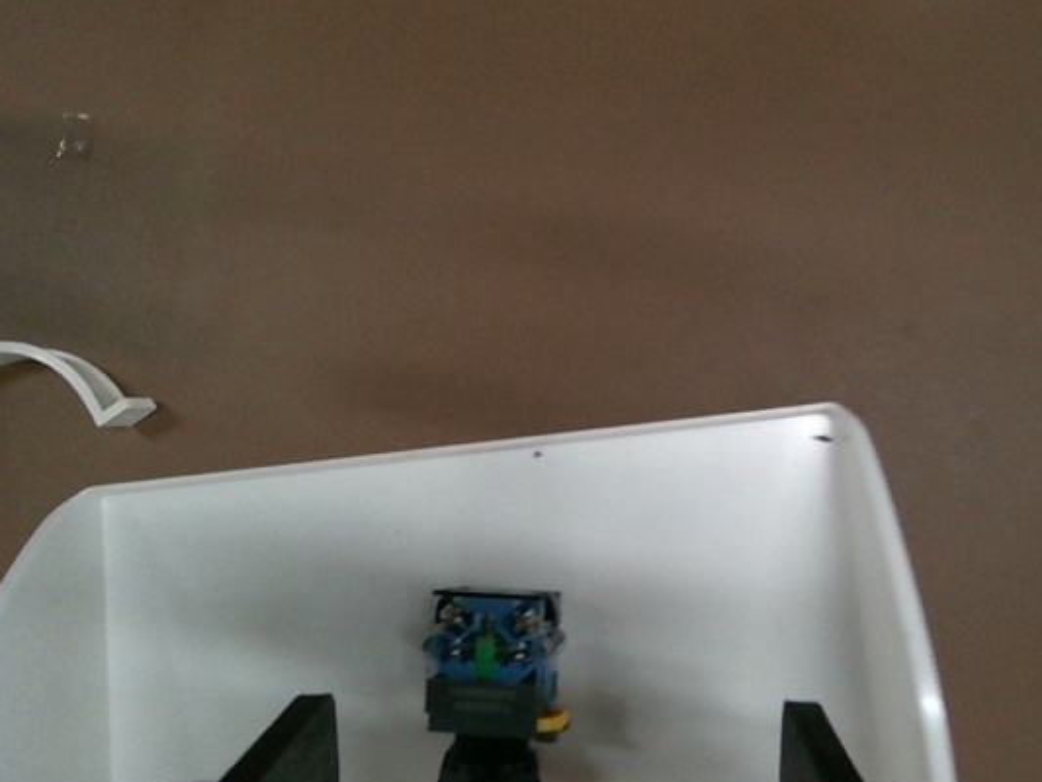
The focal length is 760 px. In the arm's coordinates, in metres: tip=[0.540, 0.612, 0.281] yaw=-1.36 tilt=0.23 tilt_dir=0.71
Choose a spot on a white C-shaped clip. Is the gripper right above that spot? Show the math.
White C-shaped clip: pixel (94, 388)
Going straight down, the gripper lands at: (607, 646)
Gap right in the image ≈ -0.338 m
Gap up in the image ≈ 0.122 m
Image right, in the arm's axes = (cos(yaw), sin(yaw)) = (cos(-1.36), sin(-1.36)) = (0.209, -0.978)
Image up, in the arm's axes = (-sin(yaw), cos(yaw)) = (0.978, 0.209)
Move = gap right × image right + gap up × image up = -0.338 × (0.209, -0.978) + 0.122 × (0.978, 0.209) = (0.049, 0.356) m
New position = tip + move = (0.540, 0.612) + (0.049, 0.356) = (0.589, 0.968) m
Distance to move = √(0.049² + 0.356²) = 0.359 m
Lined up (within 0.02 m)? 0.359 ≥ 0.02, so no
